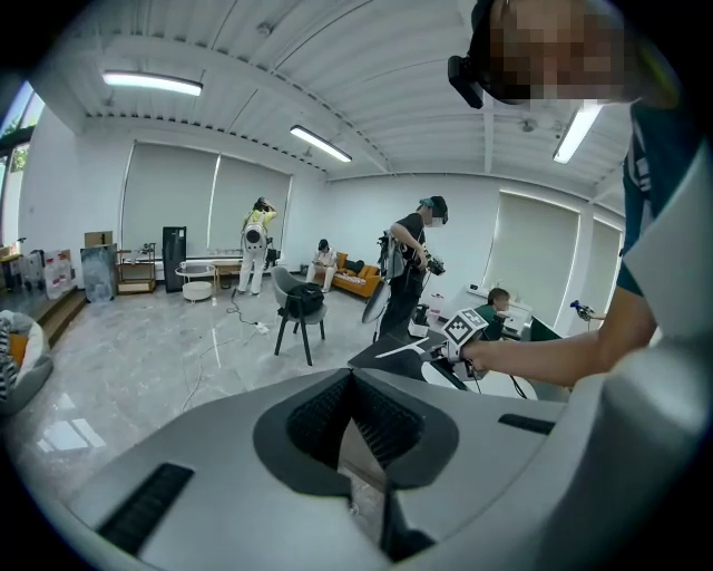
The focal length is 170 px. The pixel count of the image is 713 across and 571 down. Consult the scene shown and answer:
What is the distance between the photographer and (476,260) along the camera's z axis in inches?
103.26

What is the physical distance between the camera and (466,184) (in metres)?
2.523

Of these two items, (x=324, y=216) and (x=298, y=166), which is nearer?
(x=298, y=166)

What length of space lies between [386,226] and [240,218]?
3.301 metres

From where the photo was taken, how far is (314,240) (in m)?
4.859

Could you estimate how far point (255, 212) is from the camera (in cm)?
226.9

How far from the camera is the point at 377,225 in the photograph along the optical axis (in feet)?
12.229

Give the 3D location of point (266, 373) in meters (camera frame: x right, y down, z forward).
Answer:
(-0.742, 0.757, 1.235)

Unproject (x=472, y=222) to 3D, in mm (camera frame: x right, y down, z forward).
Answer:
(2134, -1106, 2576)

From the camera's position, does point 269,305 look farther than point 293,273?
No

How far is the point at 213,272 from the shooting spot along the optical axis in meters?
2.542

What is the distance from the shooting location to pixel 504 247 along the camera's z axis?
2.352 metres

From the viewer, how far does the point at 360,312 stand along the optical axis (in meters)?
2.841

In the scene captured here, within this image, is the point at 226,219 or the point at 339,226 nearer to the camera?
the point at 226,219

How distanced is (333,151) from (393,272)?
2.445 meters

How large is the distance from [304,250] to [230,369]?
3980mm

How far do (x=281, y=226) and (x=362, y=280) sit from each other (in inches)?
102.20

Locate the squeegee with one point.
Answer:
(400, 351)
